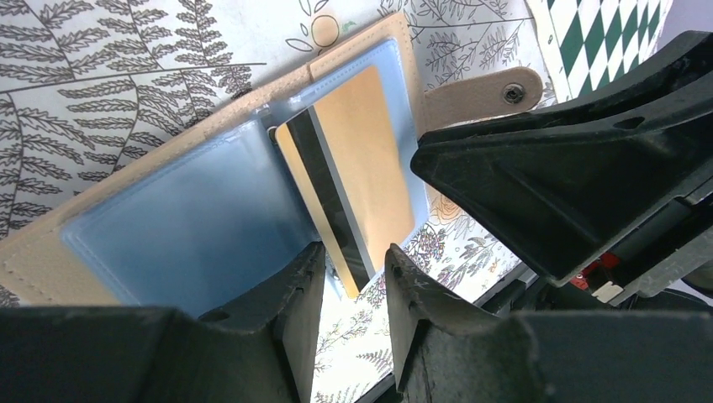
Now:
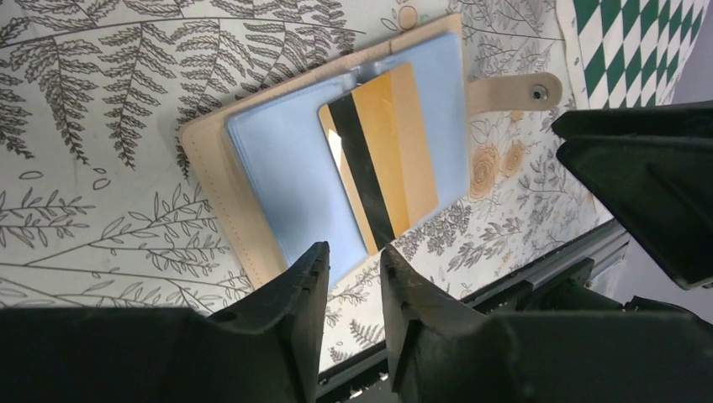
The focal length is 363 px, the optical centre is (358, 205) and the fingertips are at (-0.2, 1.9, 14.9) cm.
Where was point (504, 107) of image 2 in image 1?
[471, 116]
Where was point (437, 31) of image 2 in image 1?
[373, 39]
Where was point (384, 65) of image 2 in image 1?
[303, 99]
